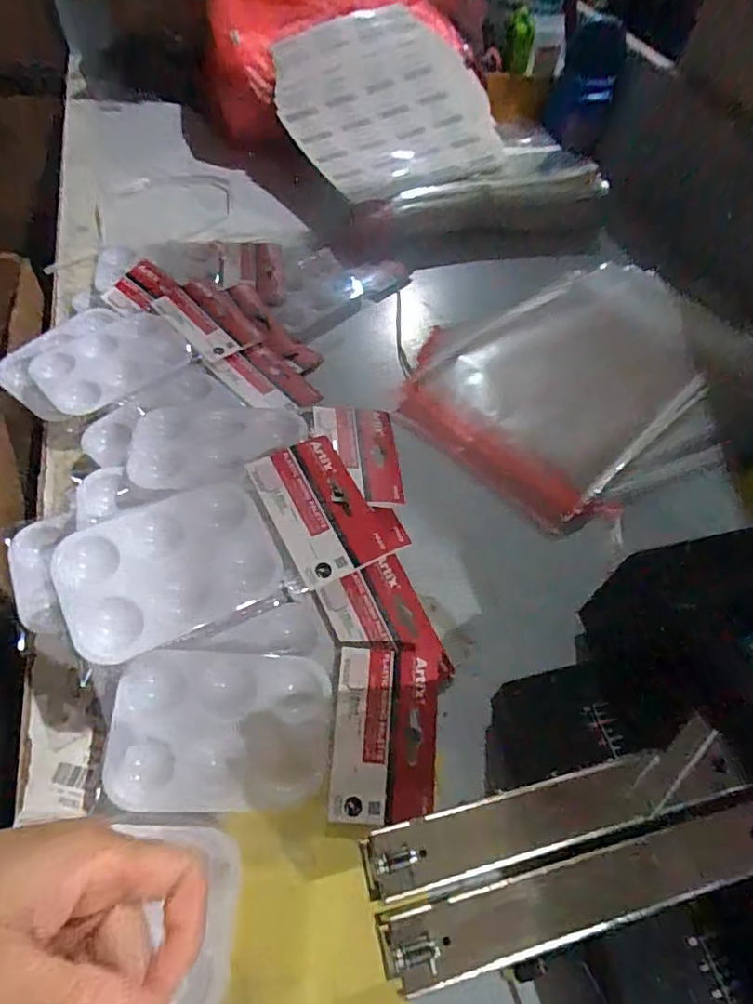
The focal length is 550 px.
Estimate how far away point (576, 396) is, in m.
0.551
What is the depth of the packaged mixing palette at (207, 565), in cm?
35.5
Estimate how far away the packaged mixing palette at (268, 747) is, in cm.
33.0
